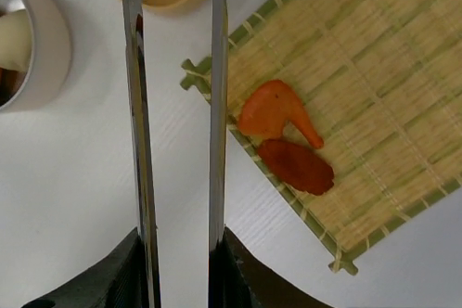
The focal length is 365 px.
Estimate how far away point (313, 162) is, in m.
0.295
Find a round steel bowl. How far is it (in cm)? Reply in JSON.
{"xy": [52, 49], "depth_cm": 28.7}
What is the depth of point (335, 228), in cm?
30.7
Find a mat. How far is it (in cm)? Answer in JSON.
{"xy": [376, 96], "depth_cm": 28.8}
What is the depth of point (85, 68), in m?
0.325
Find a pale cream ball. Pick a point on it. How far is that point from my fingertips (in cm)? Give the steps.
Where the fingertips would meet: pixel (181, 231), depth ≈ 14.9 cm
Pale cream ball: pixel (6, 38), depth ≈ 27.4 cm
Ahead = object depth - fingertip depth = 27.4 - 14.9 = 12.5 cm
Right of the fingertips ≈ -13.7 cm
Down from the fingertips ≈ -13.0 cm
Total distance = sqrt(ahead^2 + right^2 + down^2) = sqrt(12.5^2 + (-13.7)^2 + (-13.0)^2) = 22.6 cm
